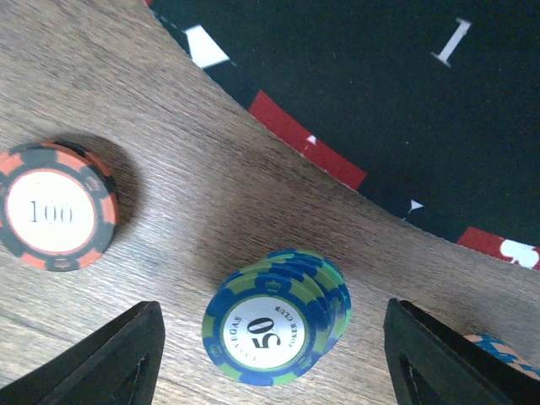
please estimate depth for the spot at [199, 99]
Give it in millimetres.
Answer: 107
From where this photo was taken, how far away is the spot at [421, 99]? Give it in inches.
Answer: 4.1
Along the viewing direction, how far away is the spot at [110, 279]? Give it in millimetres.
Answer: 121
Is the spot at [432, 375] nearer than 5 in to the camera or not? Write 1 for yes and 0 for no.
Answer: 1
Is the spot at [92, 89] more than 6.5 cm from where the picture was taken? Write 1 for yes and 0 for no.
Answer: 1
